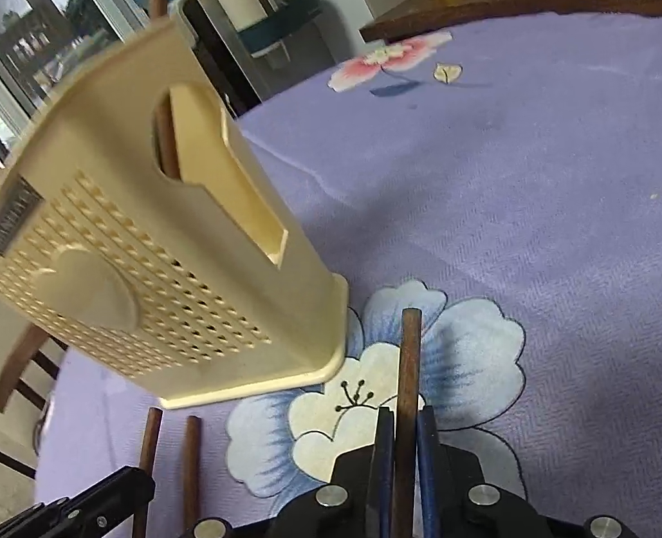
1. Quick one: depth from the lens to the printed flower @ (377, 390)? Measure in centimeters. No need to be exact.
About 16 centimeters.
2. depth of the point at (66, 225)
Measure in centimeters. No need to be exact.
About 11 centimeters.
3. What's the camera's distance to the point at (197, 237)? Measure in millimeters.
About 119 millimeters.
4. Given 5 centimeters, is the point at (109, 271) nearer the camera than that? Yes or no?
No.
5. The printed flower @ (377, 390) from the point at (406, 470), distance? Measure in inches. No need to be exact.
About 2 inches.
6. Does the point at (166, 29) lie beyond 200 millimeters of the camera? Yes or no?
No.
